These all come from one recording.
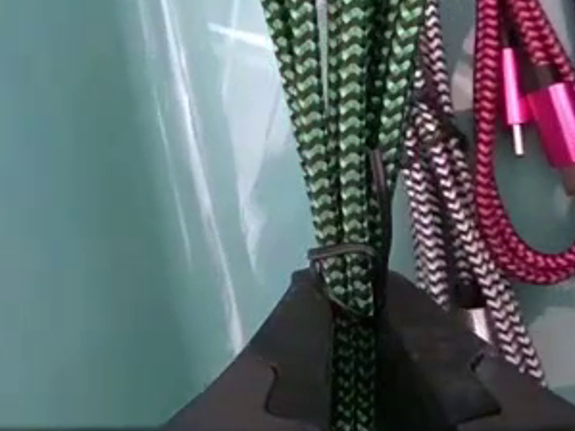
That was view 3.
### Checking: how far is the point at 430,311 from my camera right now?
89 mm.

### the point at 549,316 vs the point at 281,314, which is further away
The point at 549,316.

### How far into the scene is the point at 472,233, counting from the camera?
136 mm.

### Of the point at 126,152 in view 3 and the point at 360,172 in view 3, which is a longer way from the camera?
The point at 126,152 in view 3.

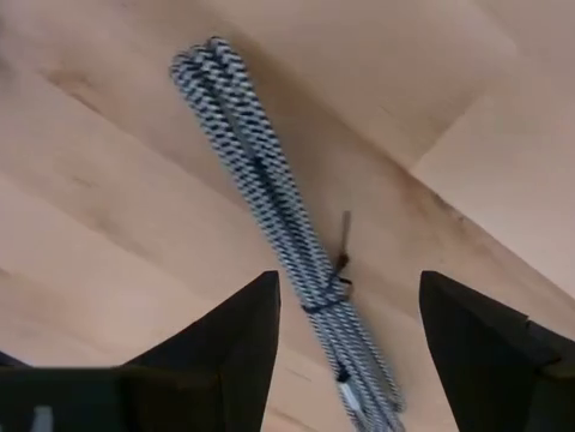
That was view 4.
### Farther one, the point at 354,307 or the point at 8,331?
The point at 8,331.

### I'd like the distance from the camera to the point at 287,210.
126 mm.

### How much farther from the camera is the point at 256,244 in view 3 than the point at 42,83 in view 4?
34 mm.

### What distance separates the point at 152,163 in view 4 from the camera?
140 mm.

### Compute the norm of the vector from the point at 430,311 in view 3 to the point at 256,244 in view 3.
84 mm.

